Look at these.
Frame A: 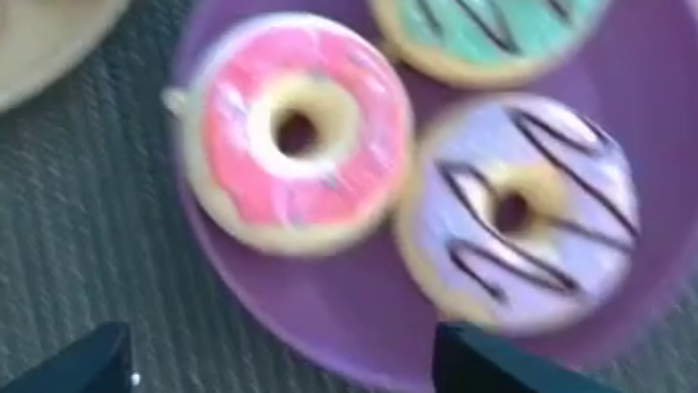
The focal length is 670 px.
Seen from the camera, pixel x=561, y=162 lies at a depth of 24.4 centimeters.
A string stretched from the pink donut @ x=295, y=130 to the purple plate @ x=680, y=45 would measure 14.6 centimeters.
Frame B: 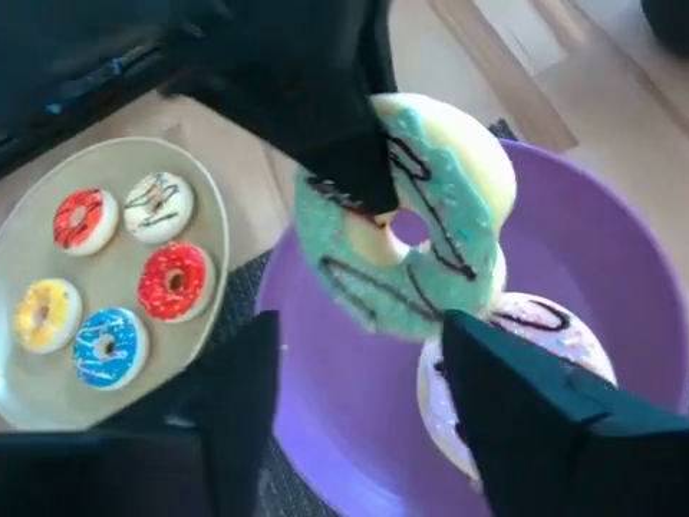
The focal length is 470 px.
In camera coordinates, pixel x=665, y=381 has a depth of 19.5 centimeters.
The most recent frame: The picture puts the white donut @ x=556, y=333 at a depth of 19.8 centimeters.
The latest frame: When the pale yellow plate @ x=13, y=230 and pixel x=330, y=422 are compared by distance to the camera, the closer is pixel x=330, y=422.
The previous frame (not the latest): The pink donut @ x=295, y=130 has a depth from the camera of 24.3 centimeters.
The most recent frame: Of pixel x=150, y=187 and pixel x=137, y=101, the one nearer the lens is pixel x=150, y=187.
